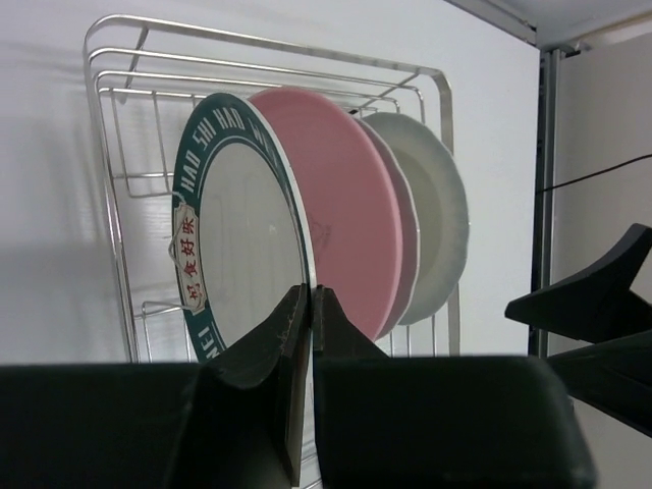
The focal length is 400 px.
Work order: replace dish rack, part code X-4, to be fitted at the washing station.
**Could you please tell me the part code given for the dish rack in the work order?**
The part code given for the dish rack is X-4.

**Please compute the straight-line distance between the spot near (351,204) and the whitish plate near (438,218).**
I get 3.5 in.

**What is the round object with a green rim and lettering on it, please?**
A plate.

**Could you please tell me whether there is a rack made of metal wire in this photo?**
Yes, there is a metal wire rack in the photo.

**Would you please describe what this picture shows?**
Several dishes stand upright in a metal wire rack on a white surface, with the dark jaws of a gripper at the edge of a plate that has a green rim.

